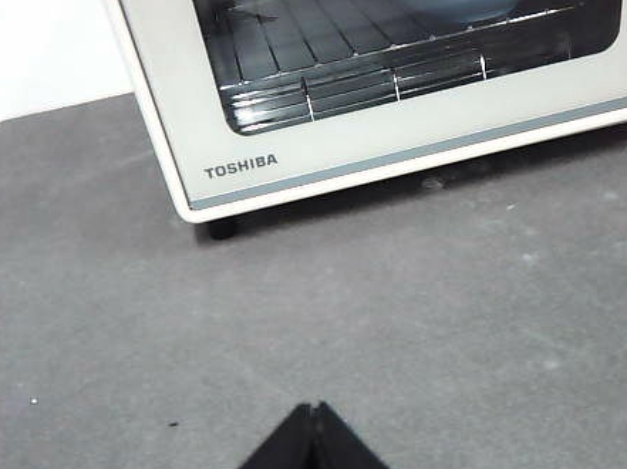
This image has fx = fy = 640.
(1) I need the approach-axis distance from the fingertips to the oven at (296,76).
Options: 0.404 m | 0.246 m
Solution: 0.246 m
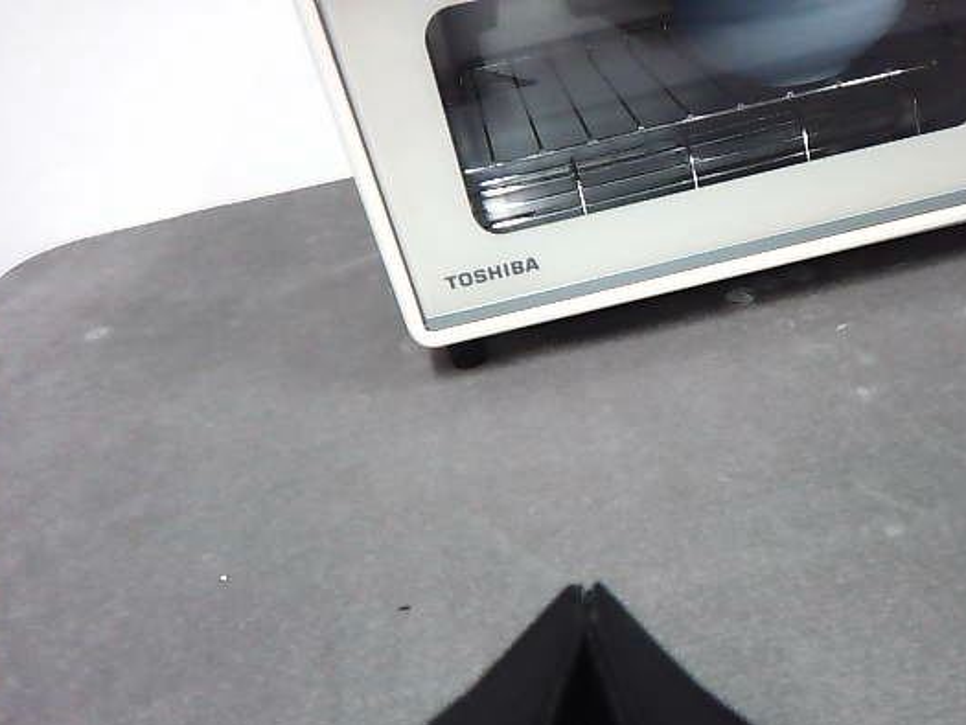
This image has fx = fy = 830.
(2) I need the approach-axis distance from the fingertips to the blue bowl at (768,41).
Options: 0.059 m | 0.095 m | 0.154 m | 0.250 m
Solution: 0.250 m
